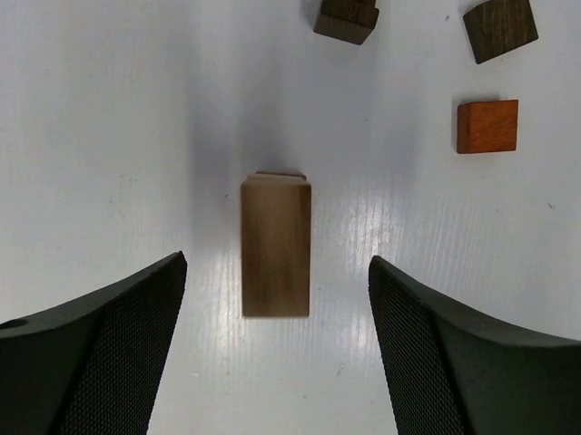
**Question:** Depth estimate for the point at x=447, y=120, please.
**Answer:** 0.22 m.

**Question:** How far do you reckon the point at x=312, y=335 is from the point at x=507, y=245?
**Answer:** 0.14 m.

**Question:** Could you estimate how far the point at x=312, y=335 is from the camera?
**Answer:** 0.24 m.

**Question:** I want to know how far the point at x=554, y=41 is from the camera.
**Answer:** 0.21 m.

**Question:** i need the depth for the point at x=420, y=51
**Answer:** 0.21 m.

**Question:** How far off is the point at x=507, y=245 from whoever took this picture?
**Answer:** 0.23 m.

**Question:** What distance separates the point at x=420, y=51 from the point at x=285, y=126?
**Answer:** 0.09 m.

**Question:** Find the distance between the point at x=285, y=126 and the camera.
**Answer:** 0.21 m.

